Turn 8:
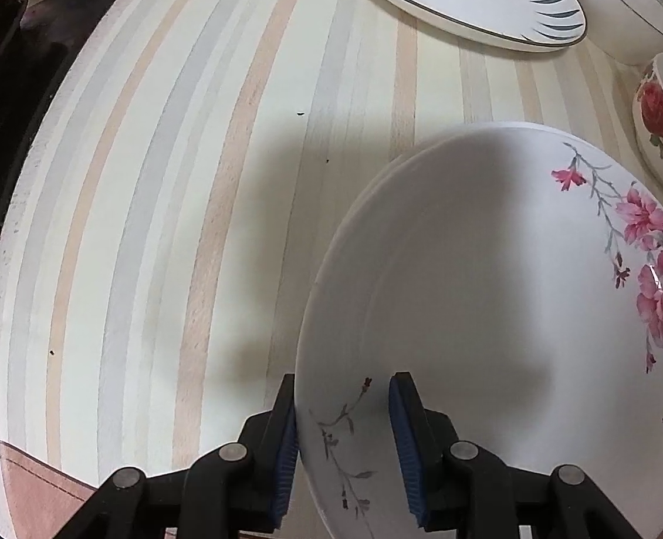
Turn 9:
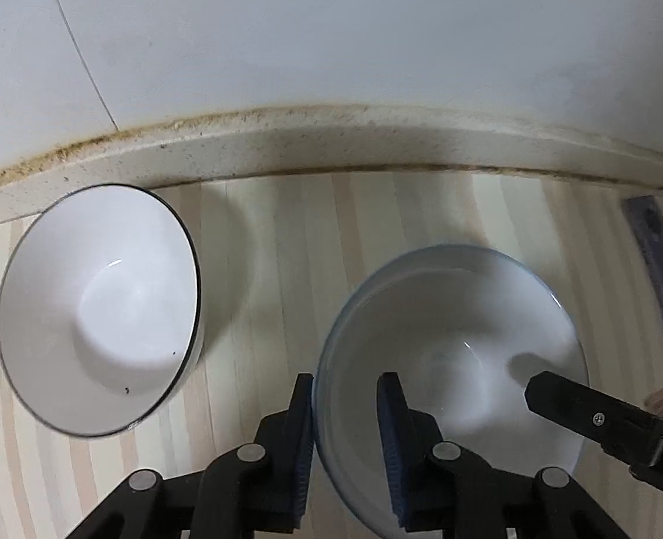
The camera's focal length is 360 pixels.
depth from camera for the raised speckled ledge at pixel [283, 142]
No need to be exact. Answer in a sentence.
Looking through the camera, the raised speckled ledge at pixel [283, 142] is about 22 cm away.

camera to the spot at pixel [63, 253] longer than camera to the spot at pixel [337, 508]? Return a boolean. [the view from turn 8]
true

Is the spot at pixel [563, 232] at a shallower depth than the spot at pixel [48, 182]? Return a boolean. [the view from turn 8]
true

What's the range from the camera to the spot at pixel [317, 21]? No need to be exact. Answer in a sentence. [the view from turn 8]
The distance between the camera and the spot at pixel [317, 21] comes out to 19 cm.

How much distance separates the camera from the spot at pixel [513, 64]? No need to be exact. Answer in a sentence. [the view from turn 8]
The camera is separated from the spot at pixel [513, 64] by 18 cm.

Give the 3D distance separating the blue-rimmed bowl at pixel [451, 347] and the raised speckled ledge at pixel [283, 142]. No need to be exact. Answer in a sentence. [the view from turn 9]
The estimated distance from the raised speckled ledge at pixel [283, 142] to the blue-rimmed bowl at pixel [451, 347] is 16 cm.

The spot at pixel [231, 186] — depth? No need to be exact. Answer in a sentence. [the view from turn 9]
In camera coordinates, the spot at pixel [231, 186] has a depth of 23 cm.

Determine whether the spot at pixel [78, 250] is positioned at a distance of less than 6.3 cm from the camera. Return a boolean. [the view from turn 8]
false

